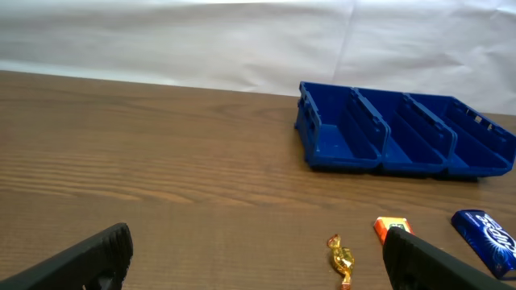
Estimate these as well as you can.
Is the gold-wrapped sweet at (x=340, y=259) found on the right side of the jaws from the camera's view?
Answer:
Yes.
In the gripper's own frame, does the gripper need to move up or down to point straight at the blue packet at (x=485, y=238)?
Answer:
In the gripper's frame, the vertical direction toward the blue packet at (x=485, y=238) is down.
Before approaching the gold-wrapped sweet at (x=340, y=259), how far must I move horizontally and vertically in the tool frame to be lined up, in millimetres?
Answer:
It's 81 mm to the right and 145 mm down.
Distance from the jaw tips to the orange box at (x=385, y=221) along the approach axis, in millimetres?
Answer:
174 mm more.
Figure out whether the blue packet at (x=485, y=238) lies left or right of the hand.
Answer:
Easy: right.
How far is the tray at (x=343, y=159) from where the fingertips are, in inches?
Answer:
About 11.9 in.
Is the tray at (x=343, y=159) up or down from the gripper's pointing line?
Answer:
In gripper coordinates, pointing straight at the tray at (x=343, y=159) requires the gripper to move down.
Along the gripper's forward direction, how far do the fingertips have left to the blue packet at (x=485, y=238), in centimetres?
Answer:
That'd be 15.4 cm.
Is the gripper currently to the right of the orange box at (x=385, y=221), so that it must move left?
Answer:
No.
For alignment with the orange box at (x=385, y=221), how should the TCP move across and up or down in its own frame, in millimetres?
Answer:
To line the gripper up with the orange box at (x=385, y=221) in its own frame, it should move 147 mm to the right and 144 mm down.
